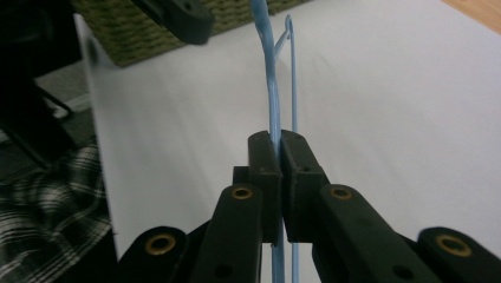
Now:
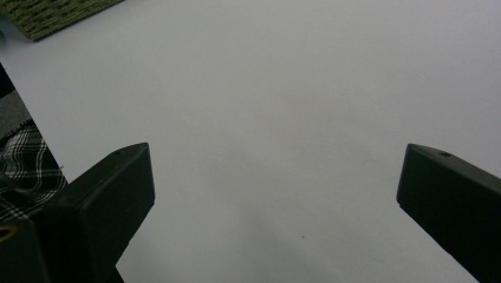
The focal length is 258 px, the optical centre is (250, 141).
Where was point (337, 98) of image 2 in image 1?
hidden
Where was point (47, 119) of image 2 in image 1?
[114, 169]
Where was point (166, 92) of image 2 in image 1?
[227, 176]
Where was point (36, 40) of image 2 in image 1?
[122, 67]
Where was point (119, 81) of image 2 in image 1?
[186, 145]
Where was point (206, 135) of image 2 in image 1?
hidden
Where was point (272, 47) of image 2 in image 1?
[352, 154]
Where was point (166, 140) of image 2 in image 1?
hidden
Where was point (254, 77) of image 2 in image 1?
hidden
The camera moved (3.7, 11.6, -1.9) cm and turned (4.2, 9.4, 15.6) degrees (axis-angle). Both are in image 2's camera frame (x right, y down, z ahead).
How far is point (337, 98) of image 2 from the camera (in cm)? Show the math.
Match in image 1: hidden, so can't triangulate
Estimated depth ≈ 24.1 cm
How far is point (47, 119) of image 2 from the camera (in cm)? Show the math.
Match in image 1: (114, 169)
Lens distortion: small
Without the rotation = (114, 169) rotated by (-4.2, -9.4, -15.6) degrees = (69, 239)
Disparity in y = 239 - 119 = 120 px
Pixels from centre = 239 - 141 = 98 px
Depth = (focal length * move down - pixels from centre * move ahead) / disparity = (258 * 11.6 - 98 * (-1.9)) / 120 = (2992.8 - (-186.2)) / 120 = 3179 / 120 = 26.5 cm
